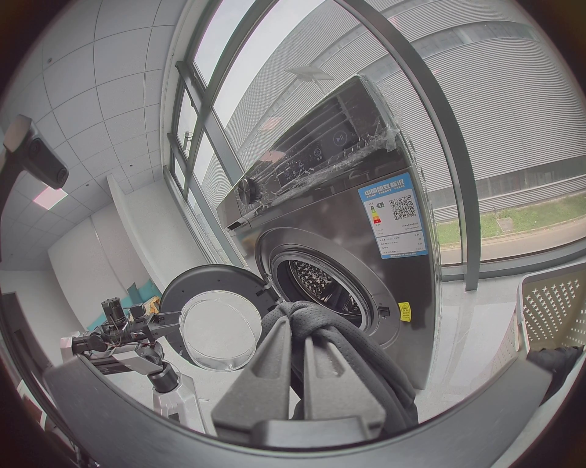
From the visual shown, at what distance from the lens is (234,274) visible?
49.7 centimetres

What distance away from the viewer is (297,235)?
328mm

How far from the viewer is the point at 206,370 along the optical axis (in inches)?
15.18

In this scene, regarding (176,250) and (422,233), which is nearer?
(422,233)

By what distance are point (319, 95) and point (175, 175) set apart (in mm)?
3908

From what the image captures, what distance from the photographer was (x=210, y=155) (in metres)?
1.71

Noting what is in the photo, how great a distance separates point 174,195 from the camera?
3215 mm

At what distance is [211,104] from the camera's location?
4.012 feet

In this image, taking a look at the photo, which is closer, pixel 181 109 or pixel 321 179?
pixel 321 179

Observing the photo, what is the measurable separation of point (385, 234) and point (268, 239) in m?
0.29

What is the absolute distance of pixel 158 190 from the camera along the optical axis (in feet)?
10.33

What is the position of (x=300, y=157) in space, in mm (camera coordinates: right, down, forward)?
(10, -111, 218)

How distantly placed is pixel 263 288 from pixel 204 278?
0.20m

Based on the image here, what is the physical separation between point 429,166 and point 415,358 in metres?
0.71

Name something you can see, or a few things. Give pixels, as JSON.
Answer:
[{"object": "garment", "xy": [359, 354]}]

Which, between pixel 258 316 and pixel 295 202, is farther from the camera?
pixel 258 316

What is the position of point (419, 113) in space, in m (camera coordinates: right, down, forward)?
(0.521, -0.500, 0.444)

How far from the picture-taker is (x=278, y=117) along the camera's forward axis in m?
0.92
